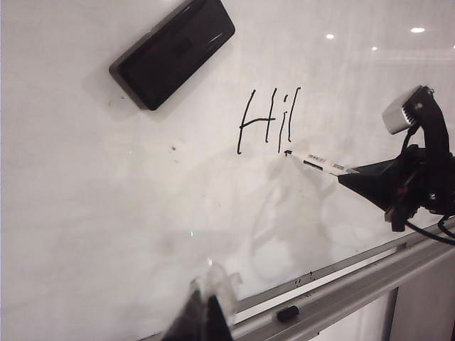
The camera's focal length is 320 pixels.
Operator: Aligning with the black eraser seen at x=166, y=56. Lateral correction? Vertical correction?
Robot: Left by 53 millimeters; up by 29 millimeters.
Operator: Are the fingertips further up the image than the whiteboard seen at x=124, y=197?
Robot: No.
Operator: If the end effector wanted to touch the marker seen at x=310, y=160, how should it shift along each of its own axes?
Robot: Right by 111 millimeters; down by 120 millimeters; forward by 329 millimeters.
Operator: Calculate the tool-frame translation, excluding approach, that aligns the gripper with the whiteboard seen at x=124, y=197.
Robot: Left by 103 millimeters; down by 101 millimeters.
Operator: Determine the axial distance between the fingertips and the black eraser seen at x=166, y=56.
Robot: 239 millimeters.
